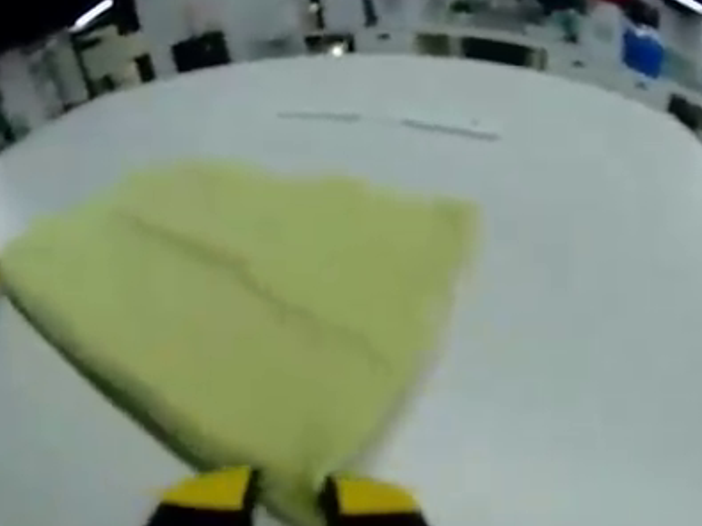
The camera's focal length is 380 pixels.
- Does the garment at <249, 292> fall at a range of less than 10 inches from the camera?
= Yep
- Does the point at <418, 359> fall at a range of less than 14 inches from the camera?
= Yep
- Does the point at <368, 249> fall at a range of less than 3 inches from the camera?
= Nope
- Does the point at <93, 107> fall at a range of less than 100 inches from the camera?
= Yep
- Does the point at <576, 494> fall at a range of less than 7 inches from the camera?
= Yep
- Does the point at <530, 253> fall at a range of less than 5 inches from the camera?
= Nope
